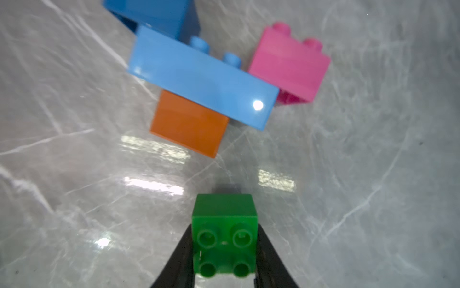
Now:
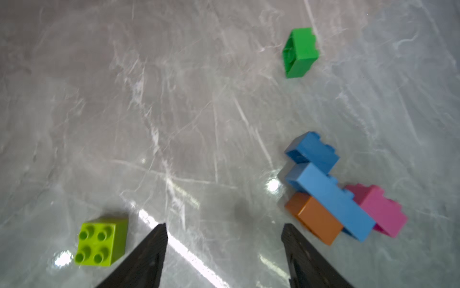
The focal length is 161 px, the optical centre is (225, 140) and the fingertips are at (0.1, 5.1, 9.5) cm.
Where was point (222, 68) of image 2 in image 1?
out of view
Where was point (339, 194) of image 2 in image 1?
[212, 66]
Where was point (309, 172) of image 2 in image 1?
[142, 42]
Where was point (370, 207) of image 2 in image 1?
[267, 64]
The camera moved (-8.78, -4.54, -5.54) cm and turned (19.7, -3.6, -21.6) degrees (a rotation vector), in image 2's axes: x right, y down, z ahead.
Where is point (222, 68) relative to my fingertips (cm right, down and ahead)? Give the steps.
Match in image 1: out of view, so can't triangulate
Depth by eye ~ 18.8 cm
Right of the camera ~ -0.3 cm
Down from the camera ~ -7.9 cm
From the fingertips = (right, down, depth) - fingertips = (-0.3, -7.9, 18.8) - (0.1, 5.1, 9.5) = (-0.4, -13.0, 9.3) cm
Between the fingers? no
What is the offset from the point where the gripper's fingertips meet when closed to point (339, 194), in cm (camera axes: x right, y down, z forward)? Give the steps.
Match in image 1: (212, 66)
Lens distortion: small
Corrected for the turn = (212, 66) rotated by (-19.7, 3.6, 21.6) degrees = (239, 127)
Shift in x = 239 - 339 = -100 px
Pixels from centre = 239 - 225 = 14 px
Depth = (focal length * move right - pixels from centre * move ahead) / shift = (161 * (-8.78) - 14 * (-5.54)) / (-100) = (-1413.58 - (-77.56)) / (-100) = -1336.02 / (-100) = 13.4 cm
Right of the camera ~ 9.6 cm
Down from the camera ~ 4.1 cm
From the fingertips = (right, down, depth) - fingertips = (9.6, 4.1, 13.4) - (0.1, 5.1, 9.5) = (9.5, -1.0, 3.9) cm
Between the fingers? no
